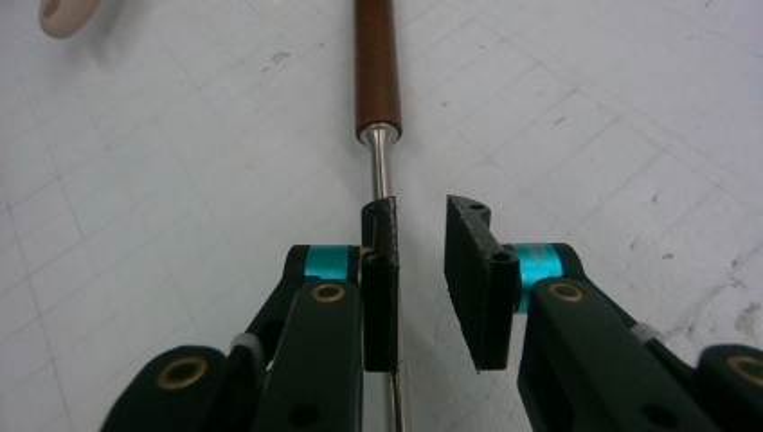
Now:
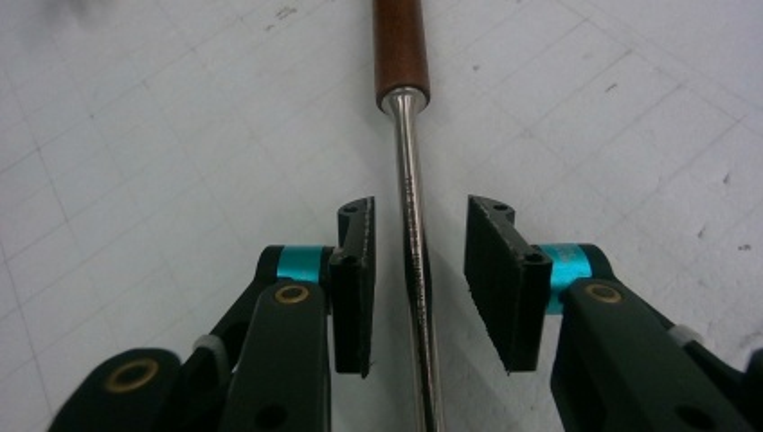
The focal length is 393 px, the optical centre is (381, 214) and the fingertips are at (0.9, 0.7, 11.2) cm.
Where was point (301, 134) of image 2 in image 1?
[292, 162]
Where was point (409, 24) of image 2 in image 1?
[384, 69]
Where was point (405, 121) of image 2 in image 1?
[380, 152]
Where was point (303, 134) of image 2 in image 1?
[293, 162]
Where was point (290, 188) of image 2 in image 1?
[282, 209]
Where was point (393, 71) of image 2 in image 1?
[369, 109]
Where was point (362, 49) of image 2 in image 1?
[345, 89]
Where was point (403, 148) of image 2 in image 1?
[378, 175]
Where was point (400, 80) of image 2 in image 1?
[375, 117]
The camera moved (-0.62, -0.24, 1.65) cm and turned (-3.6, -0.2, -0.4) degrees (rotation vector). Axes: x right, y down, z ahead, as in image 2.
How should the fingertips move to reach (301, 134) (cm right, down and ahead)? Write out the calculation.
Same point in image 1: (292, 162)
Lens distortion: small
Corrected for the turn = (292, 162) rotated by (3.6, 0.2, 0.4) degrees = (293, 136)
Parallax in x = 293 - 301 = -8 px, too small to triangulate
Depth ≈ 13.9 cm
Right of the camera = (x - centre x) * depth / focal length = (301 - 381) * 13.9 / 393 = -2.8 cm
Down from the camera = (y - centre y) * depth / focal length = (134 - 214) * 13.9 / 393 = -2.8 cm
Offset = (right, down, depth) - fingertips = (-2.8, -2.8, 13.9) - (0.9, 0.7, 11.2) = (-3.7, -3.5, 2.7) cm
Is that point where the fingertips would close? no
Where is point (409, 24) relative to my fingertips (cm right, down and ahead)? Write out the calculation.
Same point in image 1: (384, 69)
Lens distortion: small
Corrected for the turn = (384, 69) rotated by (3.6, 0.2, 0.4) degrees = (387, 40)
Parallax in x = 387 - 409 = -22 px
Pixels from centre = 387 - 381 = 6 px
Depth = (focal length * move right - pixels from centre * move ahead) / parallax = (393 * (-0.62) - 6 * 1.65) / (-22) = (-243.66 - 9.9) / (-22) = -253.56 / (-22) = 11.5 cm
Right of the camera = (x - centre x) * depth / focal length = (409 - 381) * 11.5 / 393 = 0.8 cm
Down from the camera = (y - centre y) * depth / focal length = (24 - 214) * 11.5 / 393 = -5.6 cm
Offset = (right, down, depth) - fingertips = (0.8, -5.6, 11.5) - (0.9, 0.7, 11.2) = (-0.1, -6.3, 0.3) cm
Is that point where the fingertips would close? no
